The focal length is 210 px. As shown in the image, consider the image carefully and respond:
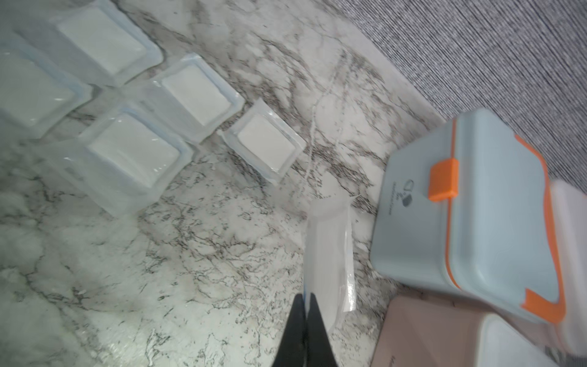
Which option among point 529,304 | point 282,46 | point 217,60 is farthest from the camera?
point 282,46

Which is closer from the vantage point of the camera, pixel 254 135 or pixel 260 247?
pixel 260 247

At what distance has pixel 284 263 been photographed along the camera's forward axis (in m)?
0.271

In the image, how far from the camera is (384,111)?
41.0 centimetres

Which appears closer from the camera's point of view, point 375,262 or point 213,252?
point 213,252

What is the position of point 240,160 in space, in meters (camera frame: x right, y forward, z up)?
(-0.081, 0.282, 0.034)

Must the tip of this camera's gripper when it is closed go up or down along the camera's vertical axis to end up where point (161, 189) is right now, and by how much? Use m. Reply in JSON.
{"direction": "up", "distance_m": 0.048}

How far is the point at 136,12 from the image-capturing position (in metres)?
0.273

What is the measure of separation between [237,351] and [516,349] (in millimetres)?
297

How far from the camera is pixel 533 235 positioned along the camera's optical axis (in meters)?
0.226

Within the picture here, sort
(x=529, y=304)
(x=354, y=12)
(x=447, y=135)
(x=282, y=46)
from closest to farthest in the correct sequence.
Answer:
(x=529, y=304)
(x=447, y=135)
(x=282, y=46)
(x=354, y=12)

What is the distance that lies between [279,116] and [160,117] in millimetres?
157

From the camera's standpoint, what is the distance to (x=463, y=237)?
0.661 ft

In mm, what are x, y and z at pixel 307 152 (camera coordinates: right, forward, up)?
(12, 323, 50)

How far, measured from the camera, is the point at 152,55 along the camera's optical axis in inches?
10.38

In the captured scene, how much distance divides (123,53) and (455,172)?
0.415 m

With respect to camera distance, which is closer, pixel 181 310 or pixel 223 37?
pixel 181 310

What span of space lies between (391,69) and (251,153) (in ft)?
1.215

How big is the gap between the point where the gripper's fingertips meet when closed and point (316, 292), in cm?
3.1

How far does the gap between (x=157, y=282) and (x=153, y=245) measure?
3.7cm

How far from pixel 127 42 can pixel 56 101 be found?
0.102m

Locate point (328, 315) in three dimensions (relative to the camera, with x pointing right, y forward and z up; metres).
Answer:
(0.017, 0.125, -0.074)

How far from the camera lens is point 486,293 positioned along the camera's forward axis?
196 millimetres

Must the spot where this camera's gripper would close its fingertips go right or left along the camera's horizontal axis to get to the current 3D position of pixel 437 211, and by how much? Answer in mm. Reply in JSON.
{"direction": "right", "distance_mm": 159}

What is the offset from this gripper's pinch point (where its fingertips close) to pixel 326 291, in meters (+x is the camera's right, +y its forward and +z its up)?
(0.016, 0.030, -0.010)

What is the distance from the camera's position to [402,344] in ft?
0.846

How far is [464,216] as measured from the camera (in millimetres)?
209
